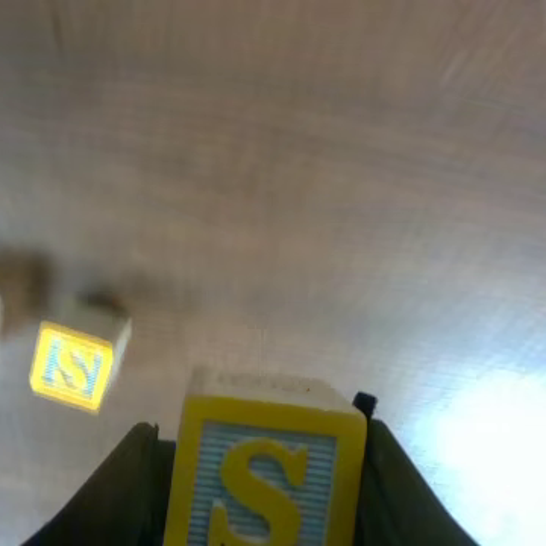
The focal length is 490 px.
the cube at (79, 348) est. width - 0.034 m
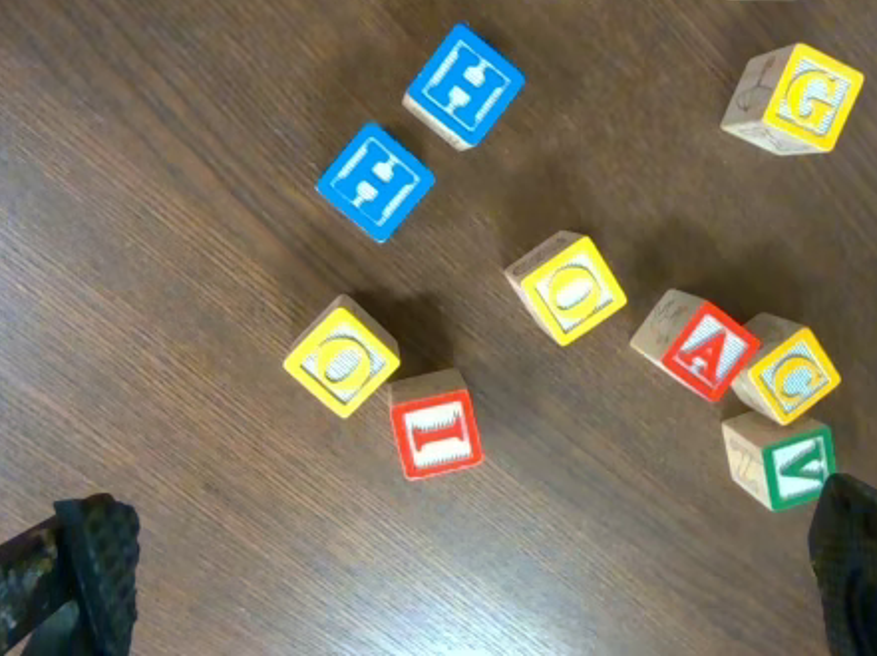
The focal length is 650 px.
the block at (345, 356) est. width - 0.033 m
